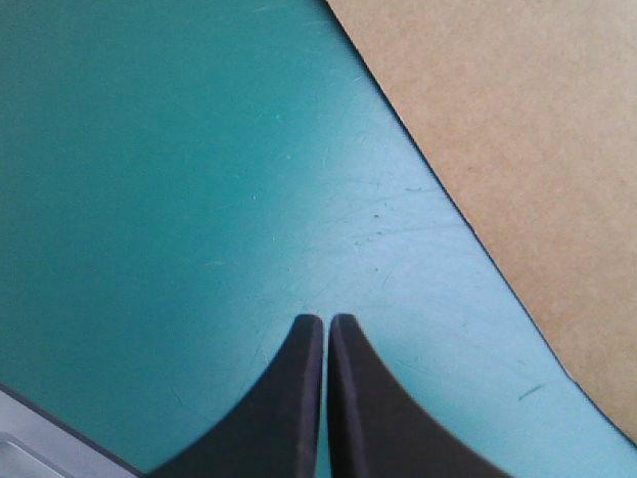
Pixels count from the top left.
**Question:** Which is nearer in depth, pixel (66, 197) or pixel (498, 459)?
**Answer:** Pixel (498, 459)

**Question:** From this vantage point, how far off is the box at (525, 139)?
**Answer:** 22.0 cm

**Question:** What is the distance between the camera and pixel (470, 124)?
**Answer:** 22.4 cm

**Question:** How much is the distance from the box at (525, 139) to pixel (496, 90)?
**Answer:** 2.5 cm

**Question:** Guess how far pixel (134, 250) is from the lens.
**Answer:** 23.3 cm

